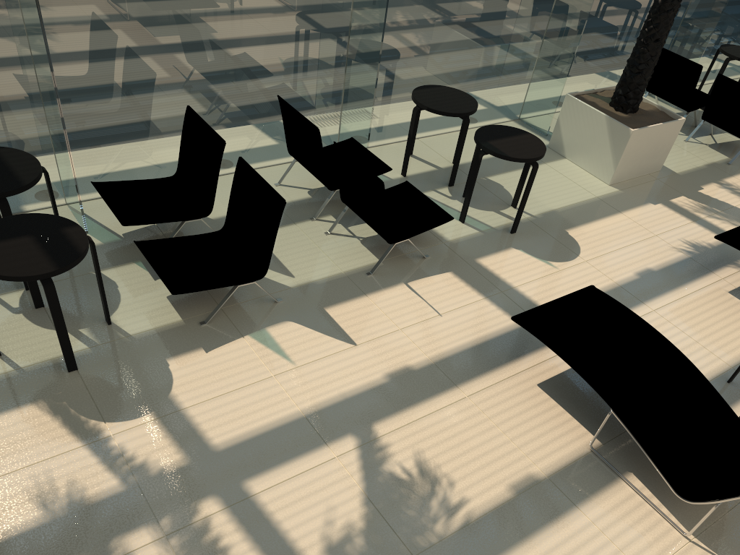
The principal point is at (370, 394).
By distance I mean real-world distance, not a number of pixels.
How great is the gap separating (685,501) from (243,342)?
314 centimetres

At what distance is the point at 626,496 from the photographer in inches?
163

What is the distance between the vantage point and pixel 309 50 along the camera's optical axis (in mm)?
5901

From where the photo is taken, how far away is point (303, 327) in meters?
4.85

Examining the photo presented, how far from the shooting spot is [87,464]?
3742 mm

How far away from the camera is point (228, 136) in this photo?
5998 millimetres

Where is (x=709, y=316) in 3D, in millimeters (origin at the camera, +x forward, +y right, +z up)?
(5703, 3071, 705)

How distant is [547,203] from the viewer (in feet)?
22.2

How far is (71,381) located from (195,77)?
2.99 meters

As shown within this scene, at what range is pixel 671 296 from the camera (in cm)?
585

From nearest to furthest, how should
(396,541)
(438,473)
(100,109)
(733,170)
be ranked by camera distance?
(396,541), (438,473), (100,109), (733,170)

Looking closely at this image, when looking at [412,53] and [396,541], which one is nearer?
[396,541]

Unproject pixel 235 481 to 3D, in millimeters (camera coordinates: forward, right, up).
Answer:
(3799, -813, -524)

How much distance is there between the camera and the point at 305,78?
6.06 meters

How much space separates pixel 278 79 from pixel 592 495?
4.65 m

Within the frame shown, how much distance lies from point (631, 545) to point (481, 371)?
1.61 metres

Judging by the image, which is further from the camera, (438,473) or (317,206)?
(317,206)

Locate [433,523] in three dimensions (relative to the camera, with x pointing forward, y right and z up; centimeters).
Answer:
(379, 38, -77)

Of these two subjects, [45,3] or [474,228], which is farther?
[474,228]

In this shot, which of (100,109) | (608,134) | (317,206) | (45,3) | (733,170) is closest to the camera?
(45,3)

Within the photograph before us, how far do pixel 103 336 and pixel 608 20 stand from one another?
292 inches

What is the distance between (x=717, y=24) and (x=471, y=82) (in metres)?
3.97

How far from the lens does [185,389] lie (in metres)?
4.25
